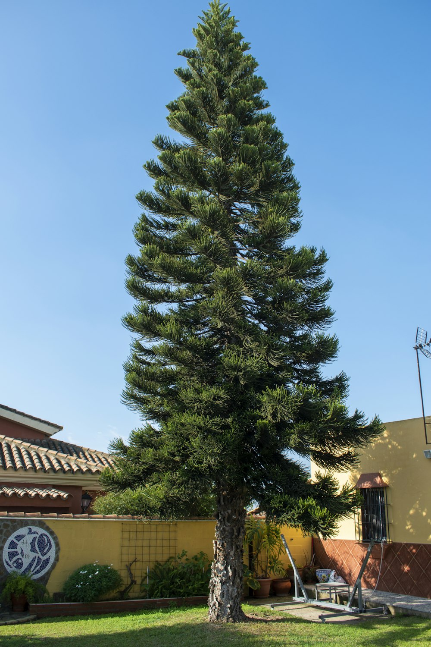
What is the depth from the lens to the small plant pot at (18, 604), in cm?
848.4
